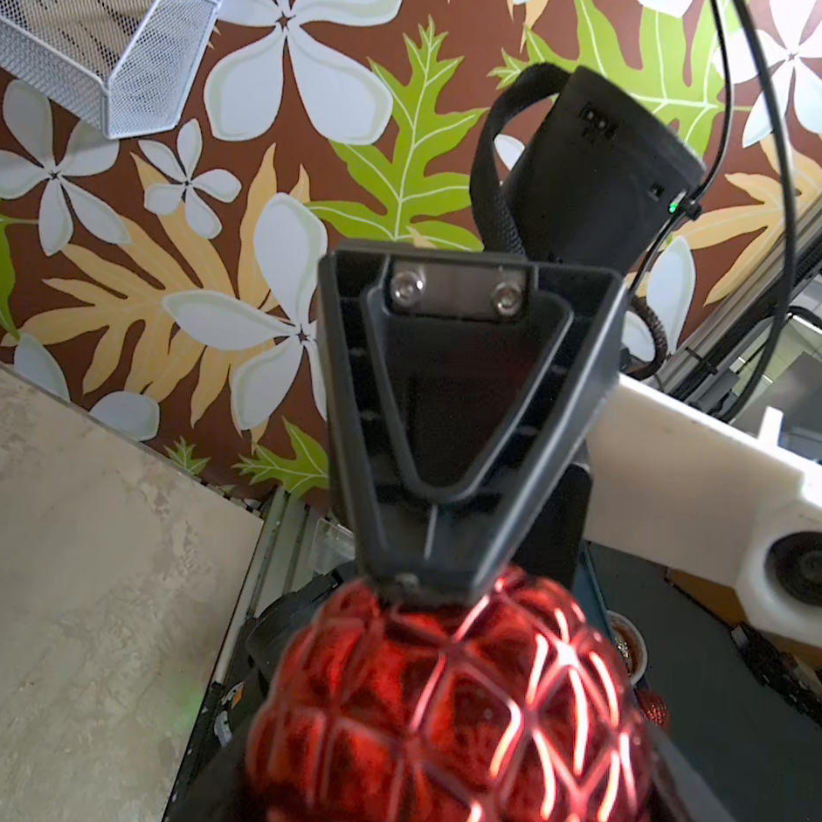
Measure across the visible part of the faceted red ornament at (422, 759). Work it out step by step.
True span ≈ 5.0 cm
Edge pixels: (246, 759), (651, 759)
Apparent span = 651 - 246 = 405 px
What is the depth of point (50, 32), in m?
0.524
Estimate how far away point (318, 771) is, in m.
0.066
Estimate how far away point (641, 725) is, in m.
0.075
